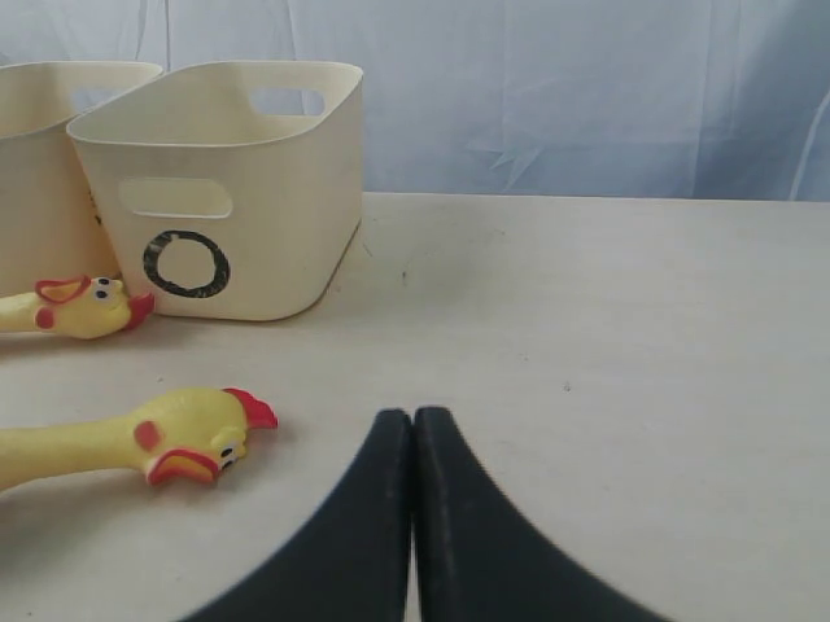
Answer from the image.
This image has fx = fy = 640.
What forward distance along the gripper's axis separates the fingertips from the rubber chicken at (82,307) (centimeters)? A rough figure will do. 31 cm
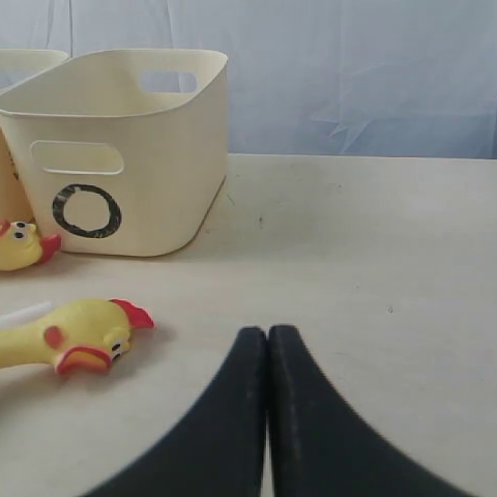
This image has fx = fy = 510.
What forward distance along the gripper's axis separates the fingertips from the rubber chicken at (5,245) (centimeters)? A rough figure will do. 31 cm
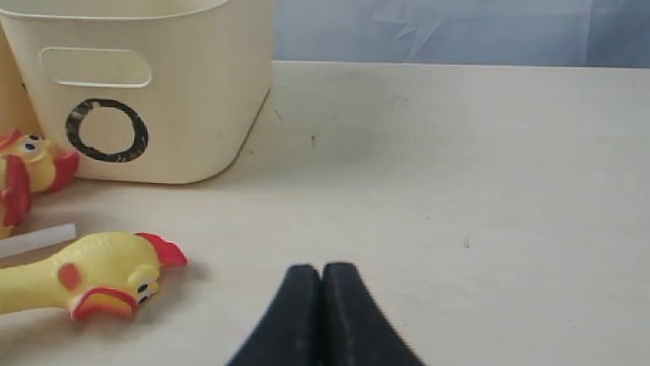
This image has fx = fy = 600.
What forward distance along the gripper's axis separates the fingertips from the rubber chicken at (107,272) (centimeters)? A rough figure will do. 20 cm
